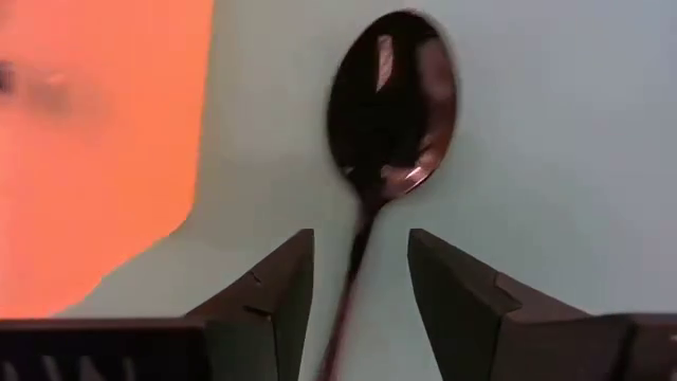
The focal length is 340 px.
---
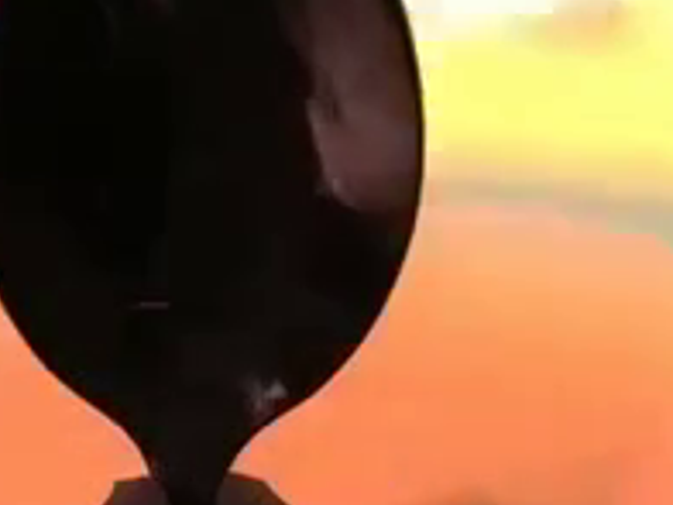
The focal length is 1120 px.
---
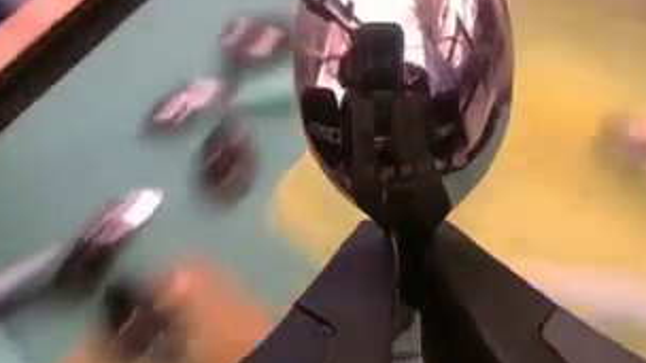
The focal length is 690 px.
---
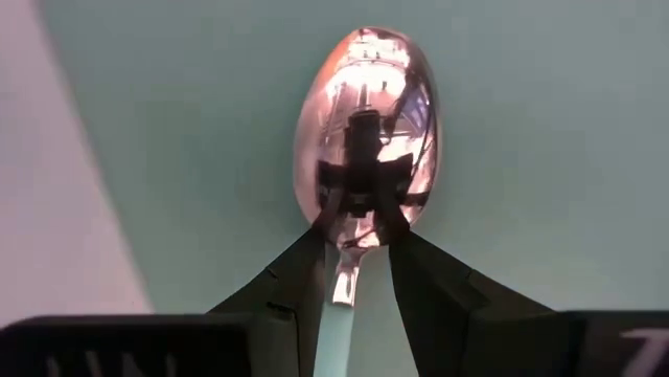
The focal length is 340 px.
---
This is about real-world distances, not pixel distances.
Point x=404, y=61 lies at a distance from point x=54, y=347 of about 9 cm.
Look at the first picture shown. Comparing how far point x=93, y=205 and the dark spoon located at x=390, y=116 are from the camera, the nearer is the dark spoon located at x=390, y=116.
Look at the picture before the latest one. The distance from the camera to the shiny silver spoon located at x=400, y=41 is 9 cm.
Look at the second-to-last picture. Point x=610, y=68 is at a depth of 41 cm.
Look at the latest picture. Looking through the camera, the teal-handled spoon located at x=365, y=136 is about 8 cm away.
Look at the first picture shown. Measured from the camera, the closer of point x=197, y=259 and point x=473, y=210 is point x=473, y=210.
